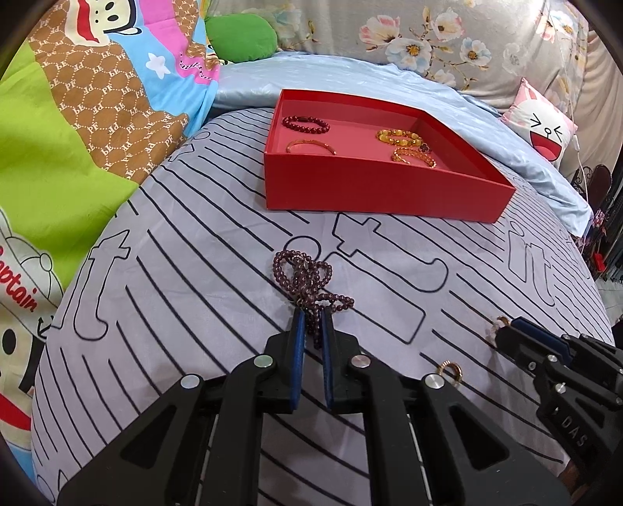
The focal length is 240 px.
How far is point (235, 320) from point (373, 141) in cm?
28.6

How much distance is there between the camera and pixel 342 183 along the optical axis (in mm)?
165

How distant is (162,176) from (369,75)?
725 millimetres

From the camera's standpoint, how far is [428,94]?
0.60 metres

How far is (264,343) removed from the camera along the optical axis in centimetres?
11.8

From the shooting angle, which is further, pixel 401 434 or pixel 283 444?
pixel 283 444

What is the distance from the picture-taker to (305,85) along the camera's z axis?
0.36 m

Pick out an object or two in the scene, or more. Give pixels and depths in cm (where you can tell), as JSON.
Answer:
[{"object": "grey striped sheet", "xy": [195, 273], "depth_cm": 14.0}, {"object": "pale blue blanket", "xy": [506, 136]}, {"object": "dark red bead bracelet", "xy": [306, 125]}, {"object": "red box", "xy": [382, 187], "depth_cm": 16.9}, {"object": "tangled purple bead strand", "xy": [308, 273]}, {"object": "thin gold bangle", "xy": [310, 147]}]

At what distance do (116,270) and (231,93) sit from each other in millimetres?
352

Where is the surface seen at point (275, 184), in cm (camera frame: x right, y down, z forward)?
(-2.5, -4.8, 16.3)

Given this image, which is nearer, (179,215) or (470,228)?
(179,215)

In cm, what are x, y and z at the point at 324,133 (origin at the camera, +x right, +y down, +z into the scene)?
(1.8, -16.2, 29.7)

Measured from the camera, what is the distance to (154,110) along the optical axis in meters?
0.26

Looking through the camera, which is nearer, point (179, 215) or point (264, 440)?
point (264, 440)

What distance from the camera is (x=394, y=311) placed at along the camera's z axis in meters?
0.14

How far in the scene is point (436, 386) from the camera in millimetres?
61

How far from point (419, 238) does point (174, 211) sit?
201 mm

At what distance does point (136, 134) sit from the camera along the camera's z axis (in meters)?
0.23
